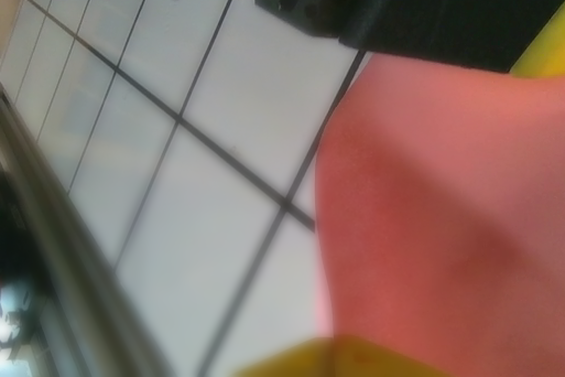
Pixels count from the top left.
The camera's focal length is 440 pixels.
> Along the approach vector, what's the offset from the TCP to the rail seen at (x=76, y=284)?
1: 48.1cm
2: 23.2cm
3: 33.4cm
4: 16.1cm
4
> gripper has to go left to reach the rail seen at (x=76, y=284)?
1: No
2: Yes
2
